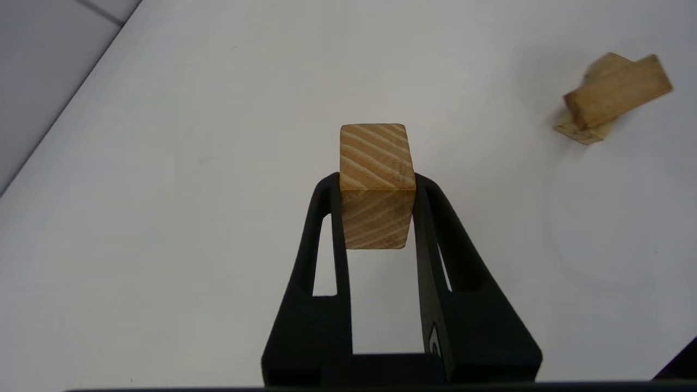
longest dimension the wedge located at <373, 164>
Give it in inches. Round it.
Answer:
2in end to end.
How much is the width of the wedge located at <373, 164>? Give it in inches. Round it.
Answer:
Somewhere near 1in.
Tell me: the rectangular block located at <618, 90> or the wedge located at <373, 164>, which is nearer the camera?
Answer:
The wedge, it seems.
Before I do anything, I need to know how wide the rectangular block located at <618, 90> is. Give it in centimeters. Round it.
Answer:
3cm wide.
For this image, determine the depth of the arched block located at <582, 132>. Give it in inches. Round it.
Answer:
11in.
